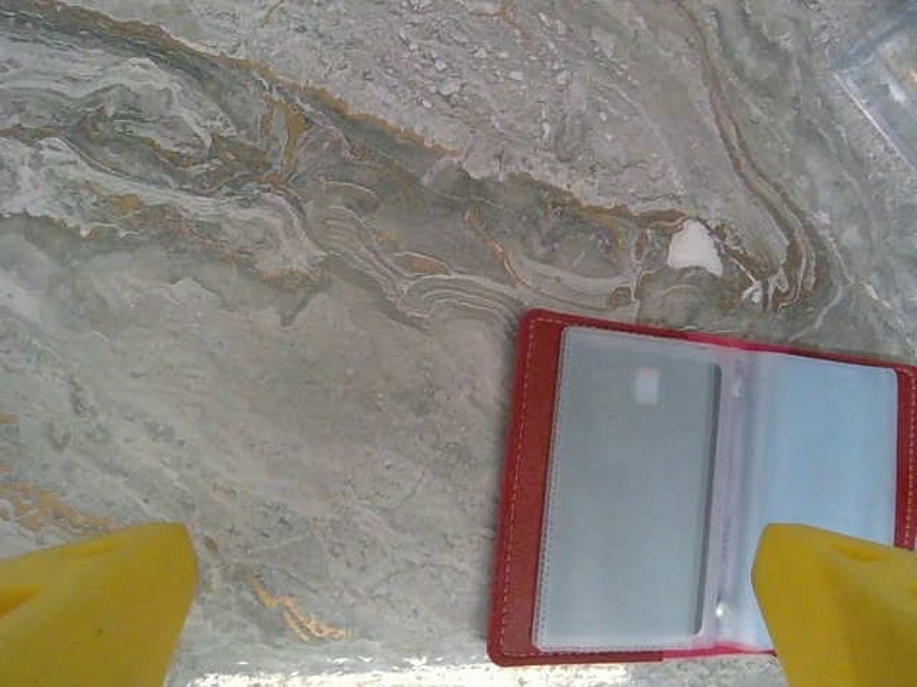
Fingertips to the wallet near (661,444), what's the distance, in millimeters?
107 mm.

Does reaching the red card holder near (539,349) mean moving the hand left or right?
Right.

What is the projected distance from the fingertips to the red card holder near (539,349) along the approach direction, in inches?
3.3 in.

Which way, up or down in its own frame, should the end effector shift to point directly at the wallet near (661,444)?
Down.

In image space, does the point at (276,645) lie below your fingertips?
Yes.

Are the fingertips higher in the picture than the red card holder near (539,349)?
No.

